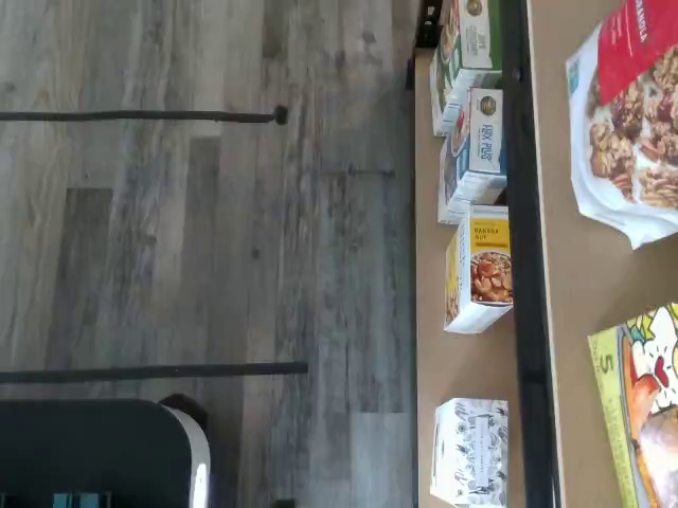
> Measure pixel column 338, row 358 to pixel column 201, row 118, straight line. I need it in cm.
50.8 cm
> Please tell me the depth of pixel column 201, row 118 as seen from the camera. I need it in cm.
117.1 cm
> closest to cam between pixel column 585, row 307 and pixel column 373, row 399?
pixel column 585, row 307
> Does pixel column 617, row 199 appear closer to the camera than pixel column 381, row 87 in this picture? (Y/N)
Y
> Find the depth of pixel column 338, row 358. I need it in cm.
103.8 cm
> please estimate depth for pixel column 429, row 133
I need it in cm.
107.7 cm
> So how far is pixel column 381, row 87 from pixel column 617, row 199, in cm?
92.4 cm
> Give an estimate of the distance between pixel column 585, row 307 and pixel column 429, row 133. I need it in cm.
78.5 cm
